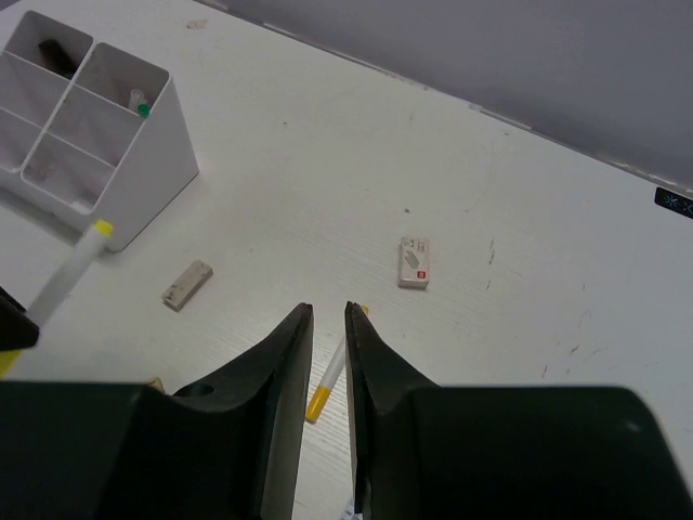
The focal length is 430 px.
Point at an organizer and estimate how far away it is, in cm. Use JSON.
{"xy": [119, 190], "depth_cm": 41.1}
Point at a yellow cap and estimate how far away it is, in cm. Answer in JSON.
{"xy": [318, 404], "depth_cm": 38.5}
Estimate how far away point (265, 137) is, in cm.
55.5
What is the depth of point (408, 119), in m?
0.589
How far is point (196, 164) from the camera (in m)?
0.506
